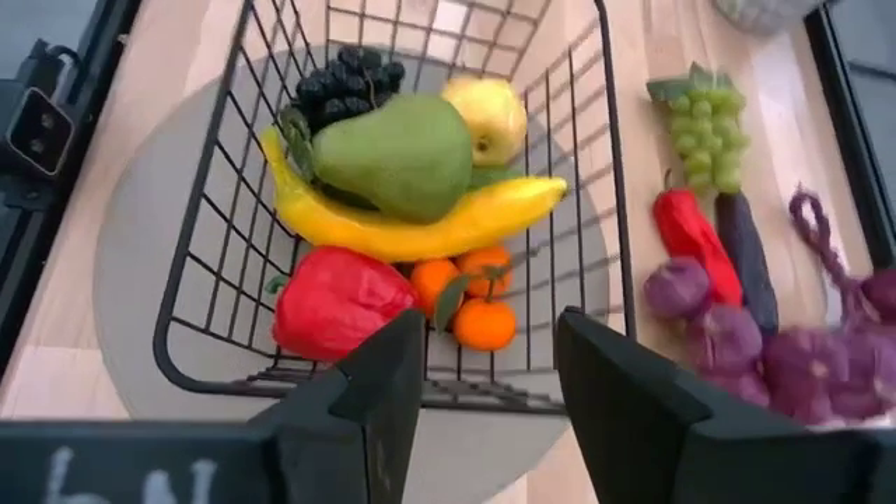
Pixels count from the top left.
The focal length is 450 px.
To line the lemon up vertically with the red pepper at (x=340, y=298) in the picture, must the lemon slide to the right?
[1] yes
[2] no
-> 2
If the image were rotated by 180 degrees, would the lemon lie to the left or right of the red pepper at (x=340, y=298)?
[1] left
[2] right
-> 1
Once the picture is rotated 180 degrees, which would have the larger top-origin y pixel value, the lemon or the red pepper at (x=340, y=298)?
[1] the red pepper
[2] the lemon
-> 2
